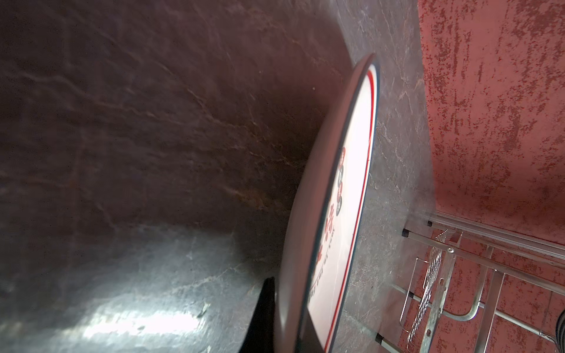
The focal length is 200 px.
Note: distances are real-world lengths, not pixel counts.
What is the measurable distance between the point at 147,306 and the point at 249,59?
0.407 feet

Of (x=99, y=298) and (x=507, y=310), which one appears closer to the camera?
(x=99, y=298)

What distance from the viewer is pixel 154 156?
0.084 metres

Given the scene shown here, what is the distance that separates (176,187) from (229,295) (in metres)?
0.076

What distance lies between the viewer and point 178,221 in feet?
0.313

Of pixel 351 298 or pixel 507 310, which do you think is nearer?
pixel 351 298

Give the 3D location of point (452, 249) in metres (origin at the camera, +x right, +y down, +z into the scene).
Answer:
(0.318, 0.130, 0.367)

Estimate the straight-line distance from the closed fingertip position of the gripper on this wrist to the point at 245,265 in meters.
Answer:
0.042

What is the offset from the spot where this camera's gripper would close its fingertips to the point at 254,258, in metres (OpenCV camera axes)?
(-0.018, 0.002, 0.039)

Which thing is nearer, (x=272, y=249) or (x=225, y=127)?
(x=225, y=127)

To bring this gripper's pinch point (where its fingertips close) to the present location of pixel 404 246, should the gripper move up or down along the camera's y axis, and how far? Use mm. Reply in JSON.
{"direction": "down", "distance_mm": 107}

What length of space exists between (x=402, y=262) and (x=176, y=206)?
56.0 cm

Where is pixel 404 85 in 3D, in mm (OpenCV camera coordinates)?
(170, -116, 273)

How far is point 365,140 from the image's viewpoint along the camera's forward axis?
0.585 ft

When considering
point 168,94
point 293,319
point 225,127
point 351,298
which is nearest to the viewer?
point 293,319

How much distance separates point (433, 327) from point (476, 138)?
36.8 cm

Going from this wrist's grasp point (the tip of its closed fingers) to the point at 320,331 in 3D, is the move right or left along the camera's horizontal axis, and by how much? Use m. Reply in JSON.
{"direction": "right", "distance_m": 0.031}

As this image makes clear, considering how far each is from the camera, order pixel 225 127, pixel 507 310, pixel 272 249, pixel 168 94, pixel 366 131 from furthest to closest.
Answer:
1. pixel 507 310
2. pixel 366 131
3. pixel 272 249
4. pixel 225 127
5. pixel 168 94

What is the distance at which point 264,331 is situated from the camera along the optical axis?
64 mm

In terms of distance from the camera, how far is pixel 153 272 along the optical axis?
9.2cm

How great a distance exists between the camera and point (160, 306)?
9.7 cm

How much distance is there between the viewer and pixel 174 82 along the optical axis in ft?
0.275

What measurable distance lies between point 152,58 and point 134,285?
0.089m

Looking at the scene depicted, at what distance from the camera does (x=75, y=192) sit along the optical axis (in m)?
0.069

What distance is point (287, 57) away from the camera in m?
0.123

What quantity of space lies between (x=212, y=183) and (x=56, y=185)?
54 mm

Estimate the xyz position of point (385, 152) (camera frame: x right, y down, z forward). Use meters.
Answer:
(0.143, -0.029, 0.270)
